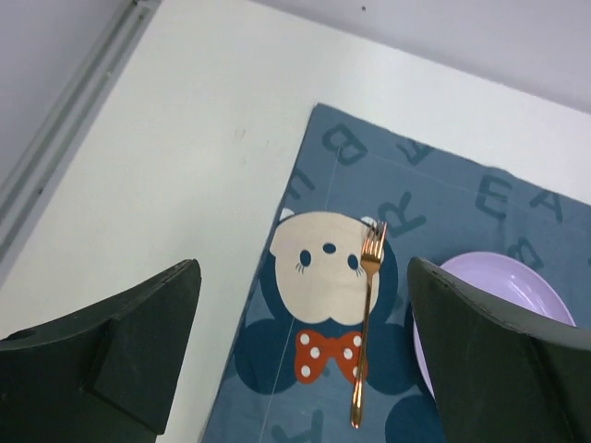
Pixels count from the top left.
Input: i need the depth for the surface at (294, 185)
Output: 433 mm.
Input: Tell me the distance from the camera to the surface at (167, 242).
Output: 377 mm.
Input: How much more remote from the camera is the surface at (524, 128) than the surface at (457, 356)?
Output: 453 mm.
